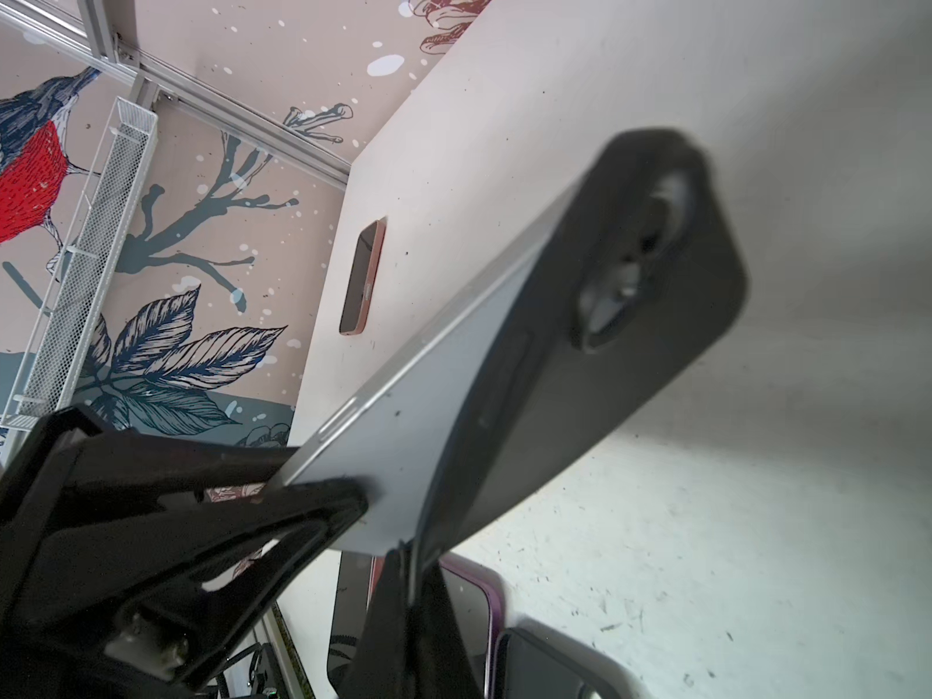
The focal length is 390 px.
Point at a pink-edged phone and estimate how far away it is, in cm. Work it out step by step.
Position in the image: (367, 249)
Edges: (350, 334), (373, 222)
Size in the image = √((373 − 350)² + (334 − 222)²) = 114 px
Actual size ≈ 15.0 cm
Depth = focal length × actual size / size in the image = 390 × 15.0 / 114 = 51.3 cm
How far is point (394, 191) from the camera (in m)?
0.540
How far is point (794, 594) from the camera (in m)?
0.132
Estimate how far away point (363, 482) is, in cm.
12.1
